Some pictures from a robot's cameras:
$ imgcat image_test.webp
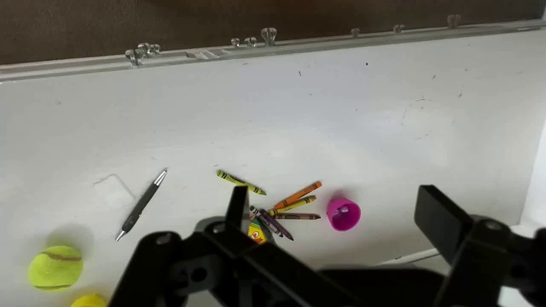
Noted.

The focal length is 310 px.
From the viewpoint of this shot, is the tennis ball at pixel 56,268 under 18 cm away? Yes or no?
no
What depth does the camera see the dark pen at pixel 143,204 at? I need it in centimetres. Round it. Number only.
48
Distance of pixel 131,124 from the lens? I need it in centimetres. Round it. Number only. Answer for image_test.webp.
44
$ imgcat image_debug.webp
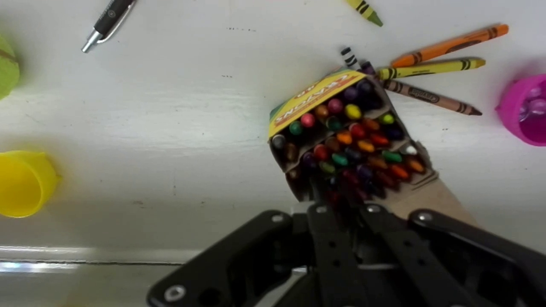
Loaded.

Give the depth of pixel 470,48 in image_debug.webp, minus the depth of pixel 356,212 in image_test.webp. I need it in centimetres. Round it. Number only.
-31
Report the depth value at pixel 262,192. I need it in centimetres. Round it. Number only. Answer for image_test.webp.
52
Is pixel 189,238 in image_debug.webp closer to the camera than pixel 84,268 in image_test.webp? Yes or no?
yes
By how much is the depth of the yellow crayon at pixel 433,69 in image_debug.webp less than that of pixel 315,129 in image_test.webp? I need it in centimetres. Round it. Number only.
26
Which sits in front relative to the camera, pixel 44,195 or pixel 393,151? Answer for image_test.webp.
pixel 44,195
